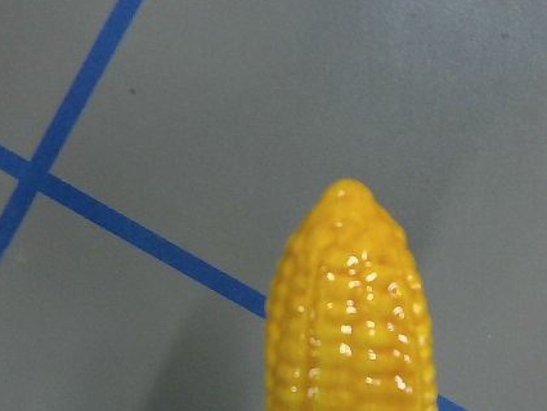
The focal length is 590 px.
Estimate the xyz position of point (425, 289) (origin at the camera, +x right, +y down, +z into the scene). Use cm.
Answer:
(7.1, 3.9, 27.6)

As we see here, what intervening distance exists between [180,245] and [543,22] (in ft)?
0.643

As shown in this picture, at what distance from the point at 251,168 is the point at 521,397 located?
16.8 centimetres

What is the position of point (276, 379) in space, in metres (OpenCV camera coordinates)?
(0.001, 0.040, 0.134)

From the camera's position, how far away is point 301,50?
272 millimetres

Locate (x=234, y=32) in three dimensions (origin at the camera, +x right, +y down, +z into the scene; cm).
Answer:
(-1.7, -7.9, 27.2)

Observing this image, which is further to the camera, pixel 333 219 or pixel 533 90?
pixel 533 90

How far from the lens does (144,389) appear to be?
0.922 ft

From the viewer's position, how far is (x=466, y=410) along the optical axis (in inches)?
10.97

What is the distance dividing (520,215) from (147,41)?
19.0 cm

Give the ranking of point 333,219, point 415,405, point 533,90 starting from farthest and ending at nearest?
point 533,90 → point 333,219 → point 415,405

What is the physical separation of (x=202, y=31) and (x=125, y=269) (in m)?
0.115

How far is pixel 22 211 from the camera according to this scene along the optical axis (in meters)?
0.278

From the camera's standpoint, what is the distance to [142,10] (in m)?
0.273

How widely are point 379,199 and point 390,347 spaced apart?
152 millimetres

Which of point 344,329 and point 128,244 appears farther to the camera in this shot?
point 128,244

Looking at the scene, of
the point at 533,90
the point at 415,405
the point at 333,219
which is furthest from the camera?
the point at 533,90

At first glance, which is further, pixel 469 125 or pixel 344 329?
pixel 469 125

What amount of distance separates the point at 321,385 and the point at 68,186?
19.0 centimetres

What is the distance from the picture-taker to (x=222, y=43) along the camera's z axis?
273 mm

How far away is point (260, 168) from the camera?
0.903ft

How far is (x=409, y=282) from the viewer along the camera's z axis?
144mm

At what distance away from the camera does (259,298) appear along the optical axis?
0.278 metres
